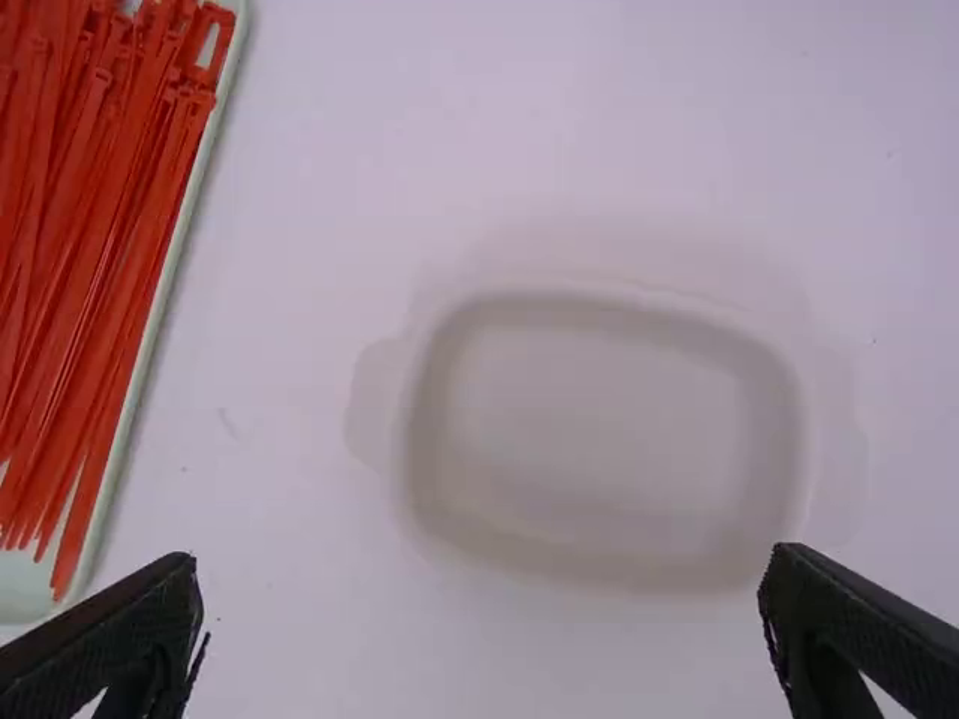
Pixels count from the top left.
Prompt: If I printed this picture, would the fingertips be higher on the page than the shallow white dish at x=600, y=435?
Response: No.

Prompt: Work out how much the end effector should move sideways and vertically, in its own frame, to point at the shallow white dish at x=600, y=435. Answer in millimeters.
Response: The gripper should go 61 millimeters to the right and 95 millimeters down.

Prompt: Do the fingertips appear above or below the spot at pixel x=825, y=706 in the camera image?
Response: The fingertips appear above the spot at pixel x=825, y=706 in the camera image.

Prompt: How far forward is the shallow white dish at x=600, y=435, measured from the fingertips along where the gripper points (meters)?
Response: Around 0.193 meters to go.

